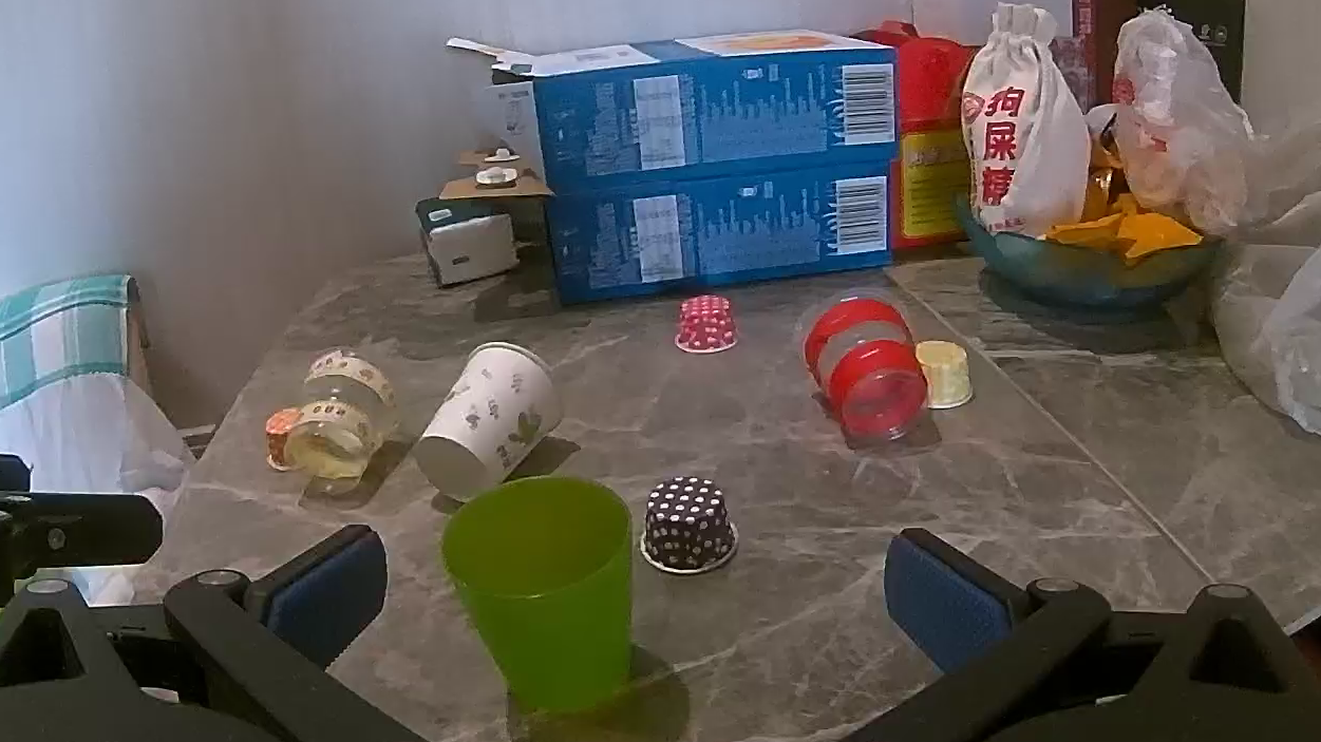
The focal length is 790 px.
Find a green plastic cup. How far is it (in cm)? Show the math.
Position in the image: (538, 555)
Opposite edges: (458, 594), (629, 594)
Size in pixels = 629 − 458 = 171 px
Physical size ≈ 6.2 cm
Distance = focal length × physical size / size in pixels = 790 × 6.2 / 171 = 28.6 cm
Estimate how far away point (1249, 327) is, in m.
0.415
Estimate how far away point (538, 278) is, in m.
0.758
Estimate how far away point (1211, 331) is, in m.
0.500
